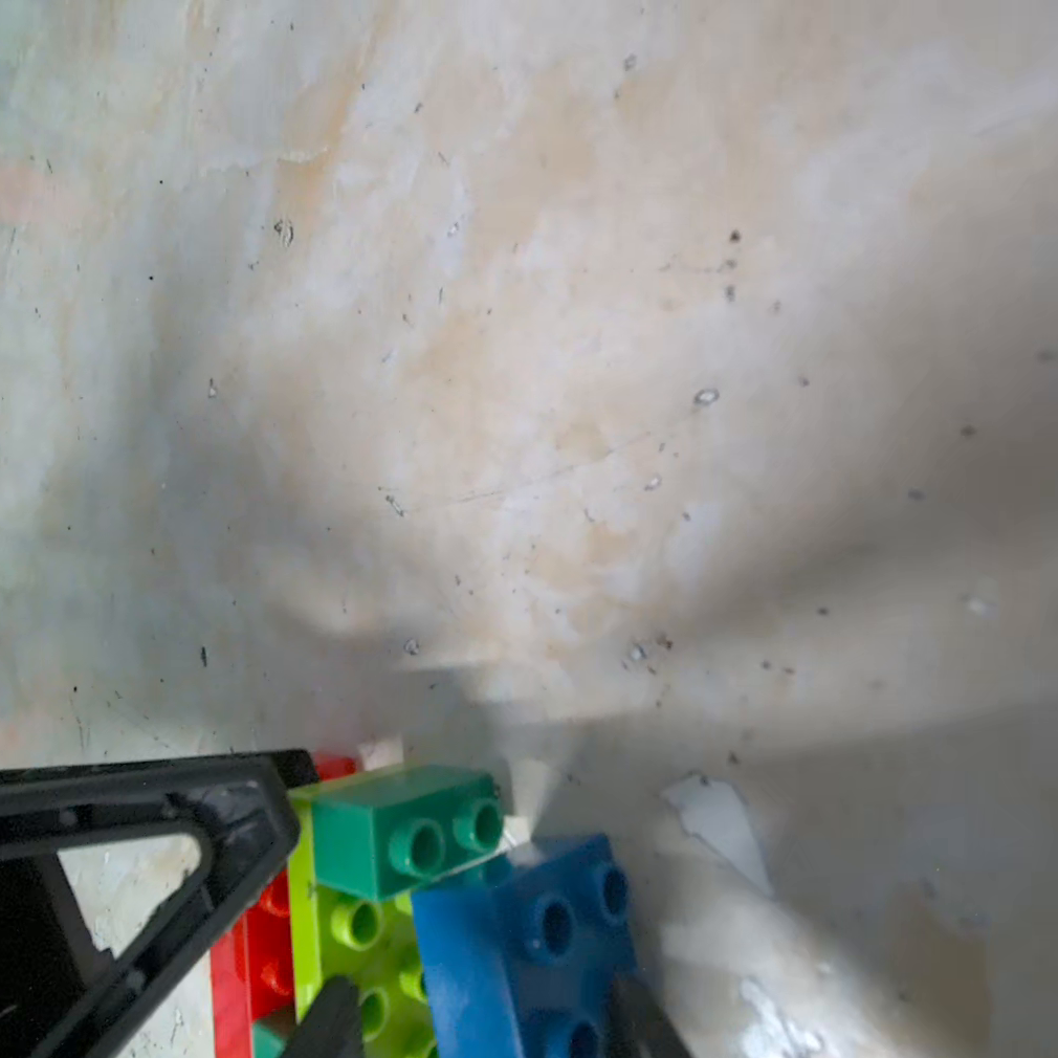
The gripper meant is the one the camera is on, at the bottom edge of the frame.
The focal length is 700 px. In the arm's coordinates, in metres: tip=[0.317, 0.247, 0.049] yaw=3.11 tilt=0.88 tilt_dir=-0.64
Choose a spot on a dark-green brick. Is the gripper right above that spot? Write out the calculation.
Dark-green brick: at (402, 833)
Going straight down, the gripper lands at: (500, 994)
Error right in the picture ≈ -0.025 m
Error up in the picture ≈ 0.015 m
Picture right, in the arm's axes = (cos(yaw), sin(yaw)) = (cos(3.11), sin(3.11)) = (-1.000, 0.032)
Picture up, in the arm's axes = (-sin(yaw), cos(yaw)) = (-0.032, -1.000)
Move = error right × picture right + error up × picture up = -0.025 × (-1.000, 0.032) + 0.015 × (-0.032, -1.000) = (0.025, -0.016) m
New position = tip + move = (0.317, 0.247) + (0.025, -0.016) = (0.342, 0.231) m
Distance to move = √(0.025² + (-0.016)²) = 0.030 m
Lined up (within 0.02 m)? 0.030 ≥ 0.02, so no
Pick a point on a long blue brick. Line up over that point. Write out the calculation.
Long blue brick: at (522, 1011)
Going straight down, the gripper lands at: (500, 994)
Error right in the picture ≈ 0.003 m
Error up in the picture ≈ -0.002 m
Picture right, in the arm's axes = (cos(yaw), sin(yaw)) = (cos(3.11), sin(3.11)) = (-1.000, 0.032)
Picture up, in the arm's axes = (-sin(yaw), cos(yaw)) = (-0.032, -1.000)
Move = error right × picture right + error up × picture up = 0.003 × (-1.000, 0.032) + (-0.002) × (-0.032, -1.000) = (-0.003, 0.002) m
New position = tip + move = (0.317, 0.247) + (-0.003, 0.002) = (0.314, 0.249) m
Distance to move = √((-0.003)² + 0.002²) = 0.004 m
Lined up already (within 0.02 m)? 0.004 < 0.02, so yes
